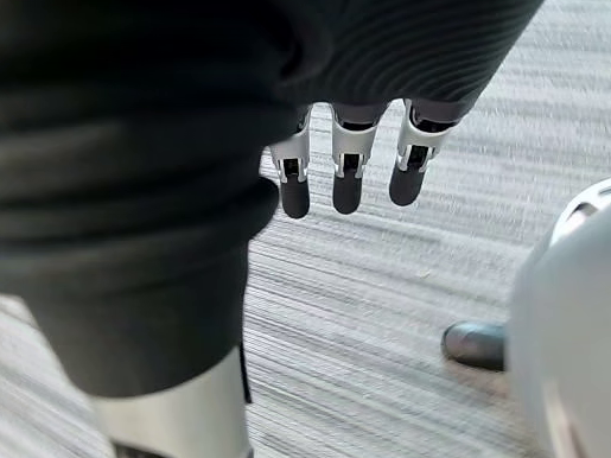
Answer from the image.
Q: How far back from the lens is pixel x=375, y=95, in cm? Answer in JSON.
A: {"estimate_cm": 9.1}
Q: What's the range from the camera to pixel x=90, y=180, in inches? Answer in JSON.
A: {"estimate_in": 1.8}
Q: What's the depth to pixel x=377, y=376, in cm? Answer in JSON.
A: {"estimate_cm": 55.4}
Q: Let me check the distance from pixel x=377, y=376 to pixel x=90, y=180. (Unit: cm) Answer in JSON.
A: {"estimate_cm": 57.7}
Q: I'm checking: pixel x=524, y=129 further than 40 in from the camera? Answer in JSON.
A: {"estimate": false}
